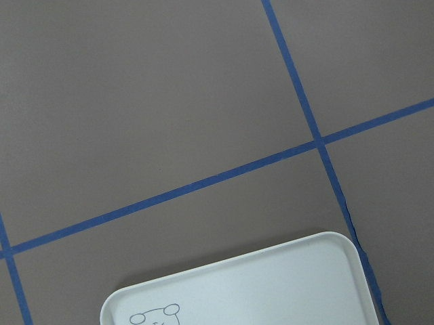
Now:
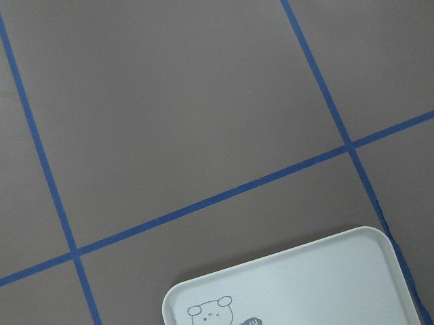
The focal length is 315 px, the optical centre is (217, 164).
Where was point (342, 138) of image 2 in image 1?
[312, 133]
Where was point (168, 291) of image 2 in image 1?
[108, 297]
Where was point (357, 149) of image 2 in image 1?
[327, 146]
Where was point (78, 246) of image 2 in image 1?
[11, 244]
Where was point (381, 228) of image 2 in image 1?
[348, 234]
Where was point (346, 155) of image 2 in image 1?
[315, 151]
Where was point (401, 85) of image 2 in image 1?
[380, 76]
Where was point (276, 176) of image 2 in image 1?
[236, 172]
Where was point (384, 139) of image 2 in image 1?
[357, 136]
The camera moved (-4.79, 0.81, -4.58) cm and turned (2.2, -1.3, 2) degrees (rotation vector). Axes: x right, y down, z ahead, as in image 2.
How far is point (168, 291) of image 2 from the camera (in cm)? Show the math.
In image 1: (108, 297)
Lens distortion: small
Corrected for the turn = (108, 297) rotated by (-2.2, 1.3, -2) degrees = (119, 314)
Parallax in x = 119 - 168 = -49 px
Pixels from centre = 119 - 217 = -98 px
Depth = (focal length * move right - pixels from centre * move ahead) / parallax = (315 * (-4.79) - (-98) * (-4.58)) / (-49) = (-1508.85 - 448.84) / (-49) = -1957.69 / (-49) = 40.0 cm
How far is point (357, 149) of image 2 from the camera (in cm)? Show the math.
In image 1: (327, 146)
Lens distortion: small
Corrected for the turn = (327, 146) rotated by (-2.2, 1.3, -2) degrees = (334, 154)
Parallax in x = 334 - 357 = -23 px
Pixels from centre = 334 - 217 = 117 px
Depth = (focal length * move right - pixels from centre * move ahead) / parallax = (315 * (-4.79) - 117 * (-4.58)) / (-23) = (-1508.85 - (-535.86)) / (-23) = -972.99 / (-23) = 42.3 cm
